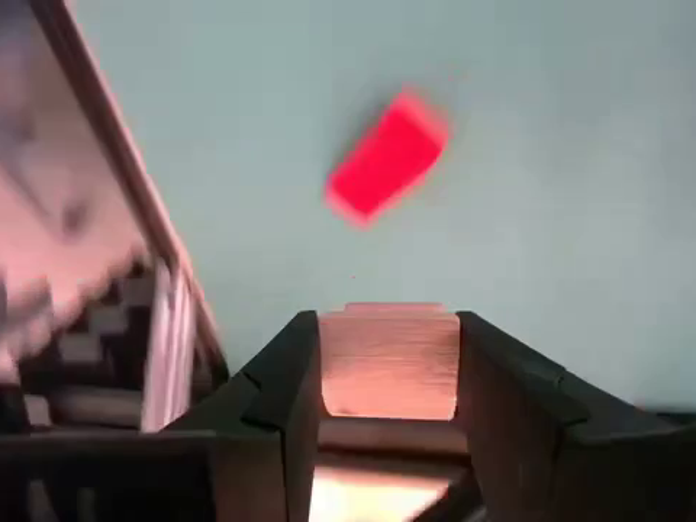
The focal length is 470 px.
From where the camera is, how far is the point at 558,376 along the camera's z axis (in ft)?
0.240

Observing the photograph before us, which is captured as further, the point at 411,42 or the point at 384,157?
the point at 384,157

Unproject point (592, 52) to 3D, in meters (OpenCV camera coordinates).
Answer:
(0.096, -0.081, 0.182)

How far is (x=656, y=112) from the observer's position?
0.188 meters

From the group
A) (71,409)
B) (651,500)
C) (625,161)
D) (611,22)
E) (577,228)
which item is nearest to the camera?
(651,500)

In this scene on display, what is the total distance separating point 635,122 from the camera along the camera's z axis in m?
0.192

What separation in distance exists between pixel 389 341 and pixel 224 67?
0.591 ft

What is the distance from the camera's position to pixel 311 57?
21.1 centimetres

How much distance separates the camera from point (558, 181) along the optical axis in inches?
8.42

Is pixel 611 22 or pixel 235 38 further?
pixel 235 38

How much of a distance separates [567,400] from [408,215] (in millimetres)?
182

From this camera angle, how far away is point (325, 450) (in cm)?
34.8

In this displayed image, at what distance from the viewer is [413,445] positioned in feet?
1.049

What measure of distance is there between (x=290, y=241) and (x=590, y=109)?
16.3cm

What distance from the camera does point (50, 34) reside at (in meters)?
0.239

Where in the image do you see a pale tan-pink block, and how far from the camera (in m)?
(387, 364), 0.097 m

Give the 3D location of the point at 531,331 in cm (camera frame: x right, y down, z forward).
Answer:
(10.3, 3.9, 26.3)

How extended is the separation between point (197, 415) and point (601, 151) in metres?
0.202
